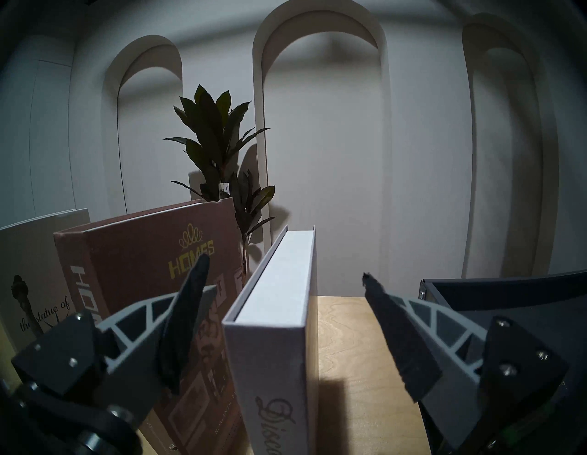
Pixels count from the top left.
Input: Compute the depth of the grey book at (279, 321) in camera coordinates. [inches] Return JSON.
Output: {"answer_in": 3.0}
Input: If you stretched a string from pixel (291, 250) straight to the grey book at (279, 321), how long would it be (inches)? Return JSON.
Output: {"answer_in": 3.4}
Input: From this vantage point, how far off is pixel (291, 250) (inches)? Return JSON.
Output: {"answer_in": 6.4}
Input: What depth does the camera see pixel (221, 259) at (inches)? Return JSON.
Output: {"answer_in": 9.0}
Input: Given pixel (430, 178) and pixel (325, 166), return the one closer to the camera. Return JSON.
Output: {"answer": "pixel (430, 178)"}
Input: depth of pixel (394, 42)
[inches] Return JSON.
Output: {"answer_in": 43.0}
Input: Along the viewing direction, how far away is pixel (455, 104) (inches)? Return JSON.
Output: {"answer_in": 43.8}
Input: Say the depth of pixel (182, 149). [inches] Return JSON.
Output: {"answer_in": 63.0}
